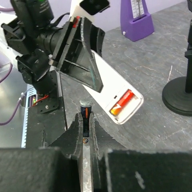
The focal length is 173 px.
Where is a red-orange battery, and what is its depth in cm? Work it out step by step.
Pixel: (122, 102)
Edge pixels: (112, 114), (132, 92)
Size in pixels = sqrt((132 - 112)^2 + (114 - 92)^2) = 30 px
Real size: about 4.2 cm
Distance = focal length * real size / size in pixels = 173 * 4.2 / 30 = 24.2 cm
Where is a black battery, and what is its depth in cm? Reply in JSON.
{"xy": [85, 116], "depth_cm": 13.2}
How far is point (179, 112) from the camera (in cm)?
37.9
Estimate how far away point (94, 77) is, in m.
0.266
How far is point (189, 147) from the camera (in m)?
0.332
